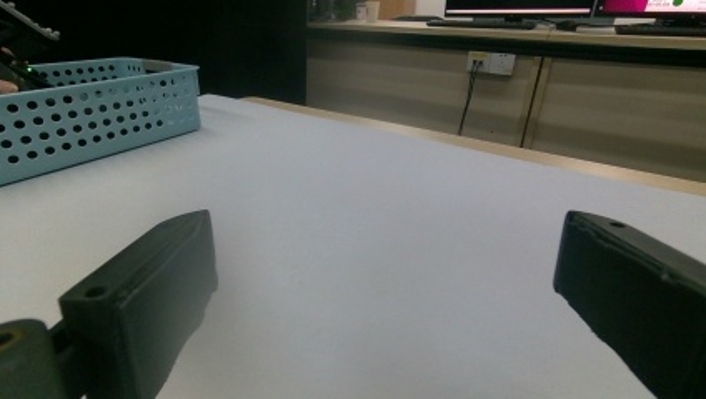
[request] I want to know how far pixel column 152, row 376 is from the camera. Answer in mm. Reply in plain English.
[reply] The camera is separated from pixel column 152, row 376 by 63 millimeters.
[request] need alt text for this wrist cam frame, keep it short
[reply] Open robot gripper above a white table beside a light blue basket.
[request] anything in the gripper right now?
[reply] No, nothing between the jaws
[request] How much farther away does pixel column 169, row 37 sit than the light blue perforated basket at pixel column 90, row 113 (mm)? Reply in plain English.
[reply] The camera's distance to pixel column 169, row 37 is greater than its distance to the light blue perforated basket at pixel column 90, row 113 by 594 millimeters.
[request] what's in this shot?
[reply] Two dark gripper fingers are open over a white tabletop, with a perforated light blue basket at the left and a desk with screens in the background.
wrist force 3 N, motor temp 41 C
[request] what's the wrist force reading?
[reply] 3 N
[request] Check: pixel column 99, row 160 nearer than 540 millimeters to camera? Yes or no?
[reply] yes
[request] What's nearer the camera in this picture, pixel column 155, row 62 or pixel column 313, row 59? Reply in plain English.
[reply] Of pixel column 155, row 62 and pixel column 313, row 59, the camera is closer to pixel column 155, row 62.
